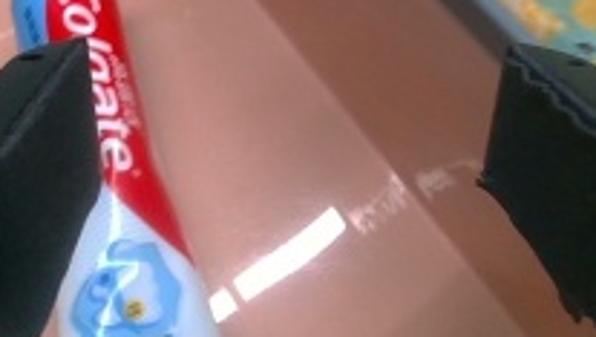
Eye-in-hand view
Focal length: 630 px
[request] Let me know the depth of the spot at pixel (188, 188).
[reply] Its depth is about 214 mm.
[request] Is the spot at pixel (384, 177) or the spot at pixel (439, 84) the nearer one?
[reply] The spot at pixel (439, 84) sits closer.
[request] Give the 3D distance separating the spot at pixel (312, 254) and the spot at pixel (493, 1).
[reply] About 98 mm.
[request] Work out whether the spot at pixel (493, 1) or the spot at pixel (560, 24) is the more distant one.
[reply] The spot at pixel (560, 24) is further away.
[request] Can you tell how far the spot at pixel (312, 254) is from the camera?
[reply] The spot at pixel (312, 254) sits about 208 mm away.
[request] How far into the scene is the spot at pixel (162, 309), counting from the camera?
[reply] I'd say 171 mm.
